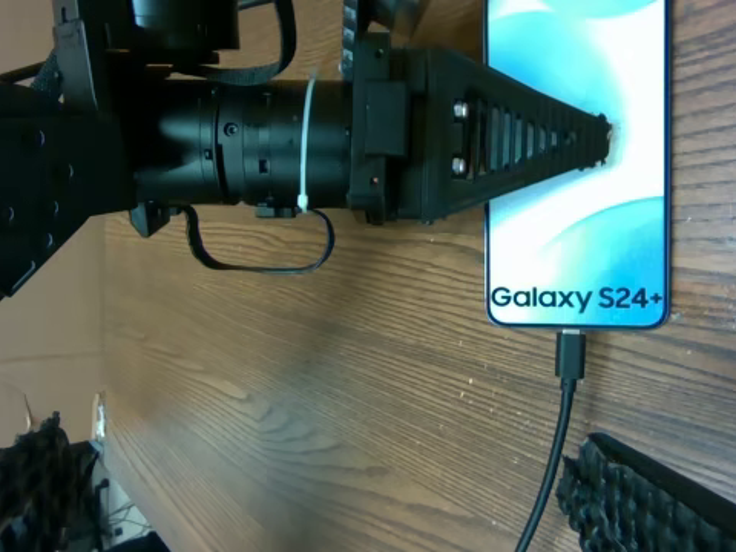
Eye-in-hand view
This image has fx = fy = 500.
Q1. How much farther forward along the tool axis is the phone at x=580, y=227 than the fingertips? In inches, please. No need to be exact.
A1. 6in in the pointing direction.

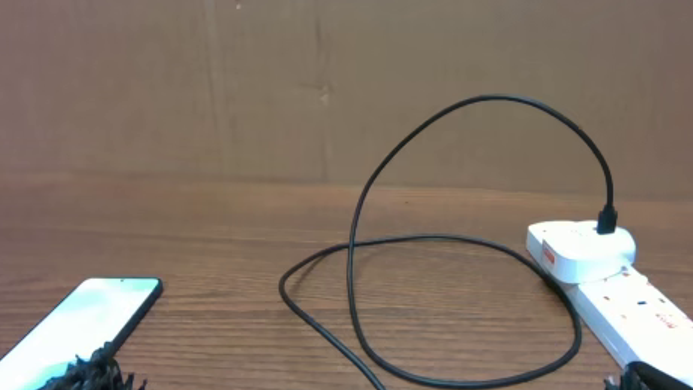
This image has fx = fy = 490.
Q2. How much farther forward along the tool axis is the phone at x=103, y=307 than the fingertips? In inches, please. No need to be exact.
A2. 10in in the pointing direction.

